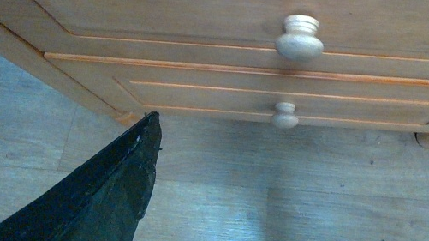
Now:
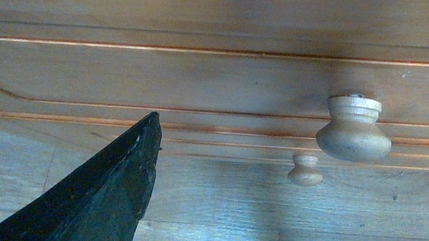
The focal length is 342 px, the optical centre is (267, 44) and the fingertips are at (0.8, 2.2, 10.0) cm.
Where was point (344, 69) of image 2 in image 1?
out of view
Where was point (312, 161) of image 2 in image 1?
[290, 107]
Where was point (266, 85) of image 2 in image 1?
[242, 8]
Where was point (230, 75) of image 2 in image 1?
out of view
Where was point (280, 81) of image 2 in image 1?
[251, 3]
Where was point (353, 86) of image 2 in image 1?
[298, 6]
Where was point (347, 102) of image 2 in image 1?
[295, 18]
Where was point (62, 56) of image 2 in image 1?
out of view
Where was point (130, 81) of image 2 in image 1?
[151, 7]
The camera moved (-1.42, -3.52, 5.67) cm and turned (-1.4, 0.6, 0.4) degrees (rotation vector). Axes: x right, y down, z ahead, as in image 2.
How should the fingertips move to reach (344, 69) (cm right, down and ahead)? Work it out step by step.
Same point in image 1: out of view, so can't triangulate
Depth ≈ 9.2 cm
Right of the camera = (x - centre x) * depth / focal length = (344 - 267) * 9.2 / 342 = 2.1 cm
Down from the camera = (y - centre y) * depth / focal length = (69 - 44) * 9.2 / 342 = 0.7 cm
Offset = (right, down, depth) - fingertips = (2.1, 0.7, 9.2) - (0.8, 2.2, 10.0) = (1.3, -1.5, -0.8) cm
If I closed now, would that point be between the fingertips? no
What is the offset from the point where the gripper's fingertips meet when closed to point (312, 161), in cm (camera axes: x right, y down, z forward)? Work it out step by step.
Same point in image 1: (290, 107)
Lens distortion: small
Corrected for the turn = (290, 107) rotated by (1.4, -0.6, -0.4) degrees = (287, 98)
Shift in y = 98 - 161 = -63 px
Pixels from centre = 98 - 44 = 54 px
Depth = (focal length * move down - pixels from centre * move ahead) / shift = (342 * (-3.52) - 54 * 5.67) / (-63) = (-1203.84 - 306.18) / (-63) = -1510.02 / (-63) = 24.0 cm
Right of the camera = (x - centre x) * depth / focal length = (312 - 267) * 24.0 / 342 = 3.2 cm
Down from the camera = (y - centre y) * depth / focal length = (161 - 44) * 24.0 / 342 = 8.2 cm
Offset = (right, down, depth) - fingertips = (3.2, 8.2, 24.0) - (0.8, 2.2, 10.0) = (2.4, 6.0, 14.0) cm
If I closed now, would that point be between the fingertips? no
